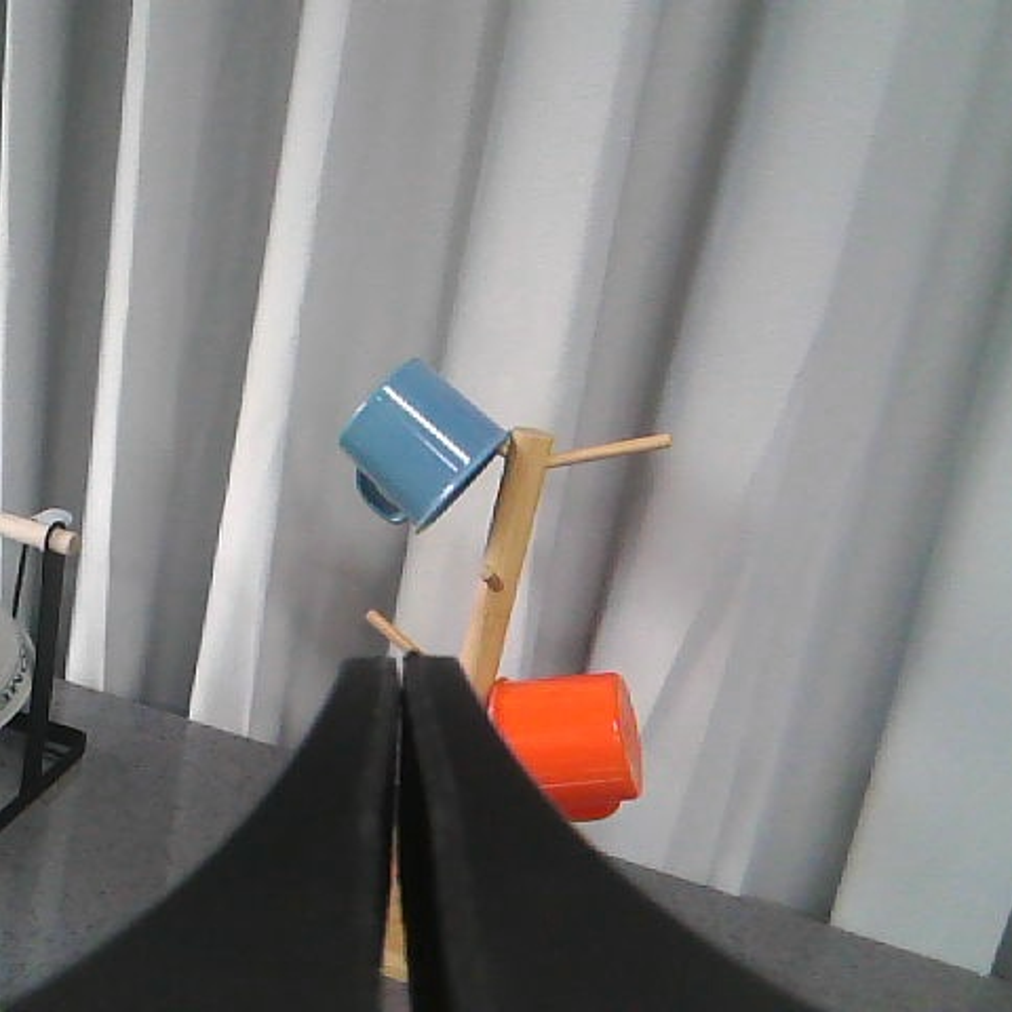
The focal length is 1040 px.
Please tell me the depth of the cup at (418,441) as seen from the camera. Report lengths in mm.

Close to 530 millimetres.

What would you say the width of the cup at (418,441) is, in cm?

About 7.1 centimetres across.

